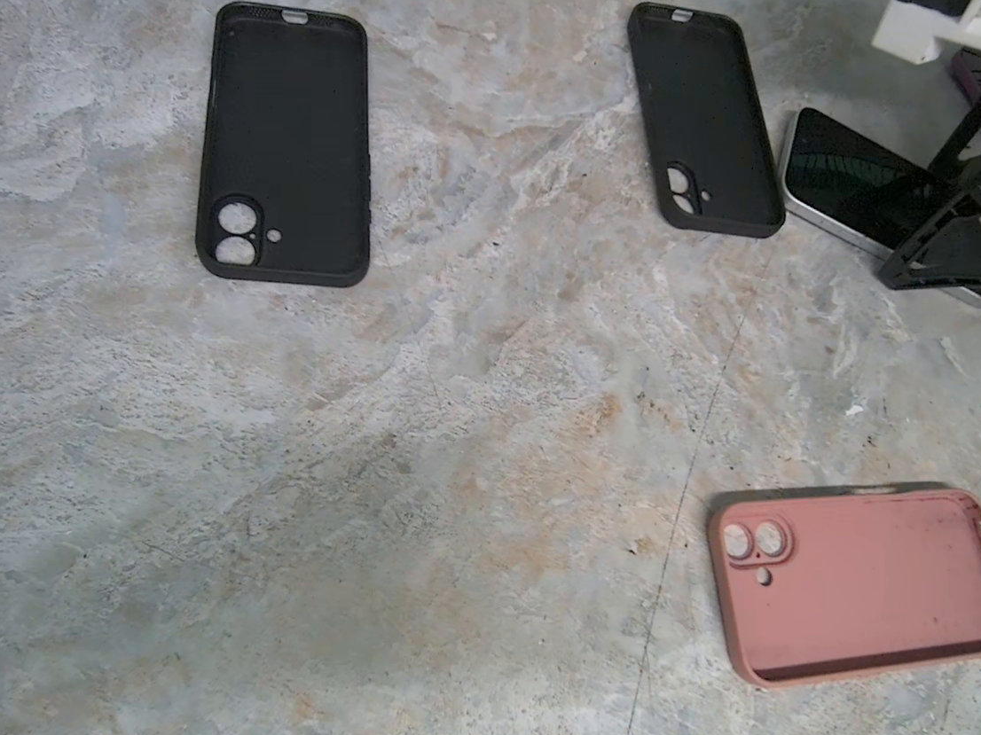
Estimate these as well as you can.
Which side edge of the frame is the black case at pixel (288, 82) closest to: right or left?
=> Left.
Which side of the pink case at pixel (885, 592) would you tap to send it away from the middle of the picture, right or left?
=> Left.
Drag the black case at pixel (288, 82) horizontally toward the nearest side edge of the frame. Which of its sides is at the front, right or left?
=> Left.
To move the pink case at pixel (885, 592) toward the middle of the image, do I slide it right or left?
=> Left.
